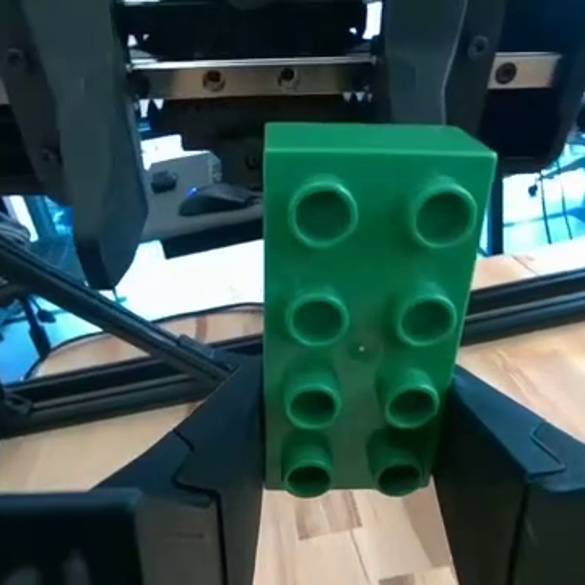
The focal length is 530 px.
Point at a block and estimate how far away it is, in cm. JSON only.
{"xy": [376, 187], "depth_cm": 7.6}
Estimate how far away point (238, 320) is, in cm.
64.3
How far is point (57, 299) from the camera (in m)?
0.449
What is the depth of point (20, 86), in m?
0.122
